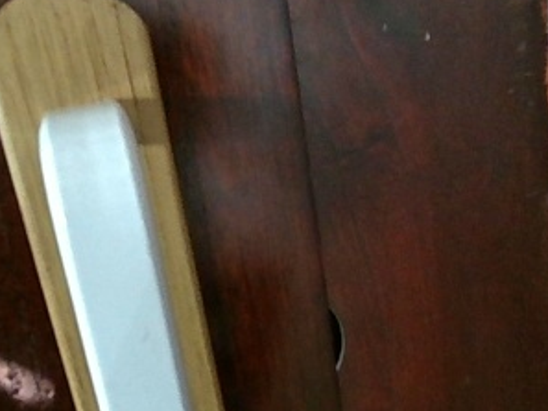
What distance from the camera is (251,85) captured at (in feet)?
0.45

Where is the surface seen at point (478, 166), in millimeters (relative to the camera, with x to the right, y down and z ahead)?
(65, -12, 232)

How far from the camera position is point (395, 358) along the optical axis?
0.24 m

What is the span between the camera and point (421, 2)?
0.22 m

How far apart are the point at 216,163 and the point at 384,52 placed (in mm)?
98

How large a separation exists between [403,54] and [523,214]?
0.07m

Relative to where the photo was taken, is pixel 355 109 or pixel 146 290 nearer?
pixel 146 290

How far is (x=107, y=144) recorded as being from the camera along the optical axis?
104 millimetres

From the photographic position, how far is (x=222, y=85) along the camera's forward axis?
0.14 m

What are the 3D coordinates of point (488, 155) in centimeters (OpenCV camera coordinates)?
(6.8, -1.5, 23.2)

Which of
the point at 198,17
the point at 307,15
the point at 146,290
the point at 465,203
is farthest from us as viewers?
the point at 465,203

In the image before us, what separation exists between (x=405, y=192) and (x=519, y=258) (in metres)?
0.05

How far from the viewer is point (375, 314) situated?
23.6 cm

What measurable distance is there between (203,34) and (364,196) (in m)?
0.10

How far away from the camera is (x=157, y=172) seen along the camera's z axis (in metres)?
0.12

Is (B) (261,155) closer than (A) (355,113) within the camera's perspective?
Yes

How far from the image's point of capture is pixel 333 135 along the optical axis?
22.0 centimetres

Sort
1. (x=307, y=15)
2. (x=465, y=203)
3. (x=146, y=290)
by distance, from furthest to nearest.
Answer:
1. (x=465, y=203)
2. (x=307, y=15)
3. (x=146, y=290)

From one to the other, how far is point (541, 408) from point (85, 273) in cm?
20.9

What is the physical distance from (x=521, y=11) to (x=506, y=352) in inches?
4.45

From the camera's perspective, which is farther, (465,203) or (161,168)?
(465,203)

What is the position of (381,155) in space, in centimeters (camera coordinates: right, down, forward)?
(3.3, -1.5, 22.4)

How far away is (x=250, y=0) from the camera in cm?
13.6
